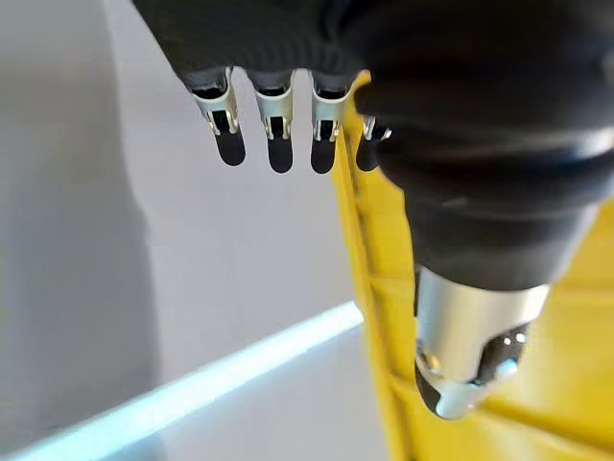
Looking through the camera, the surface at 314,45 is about 6.3 cm away.
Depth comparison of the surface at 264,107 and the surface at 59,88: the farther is the surface at 59,88.
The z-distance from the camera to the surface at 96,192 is 54.9 cm.
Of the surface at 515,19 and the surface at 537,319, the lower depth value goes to the surface at 515,19.
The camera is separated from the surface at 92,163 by 55.2 cm.
